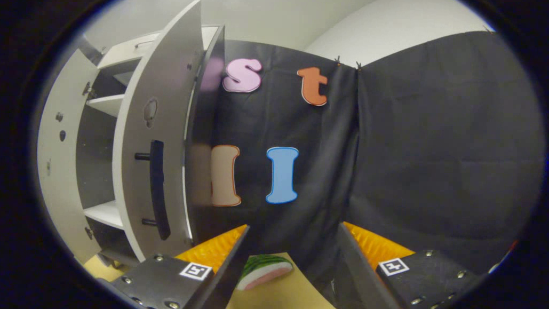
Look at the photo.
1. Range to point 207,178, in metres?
About 0.631 m
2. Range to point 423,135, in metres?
About 0.537 m
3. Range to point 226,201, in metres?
About 0.745 m
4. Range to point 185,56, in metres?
About 0.279 m
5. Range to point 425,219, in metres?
About 0.462 m
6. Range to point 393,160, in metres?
About 0.688 m
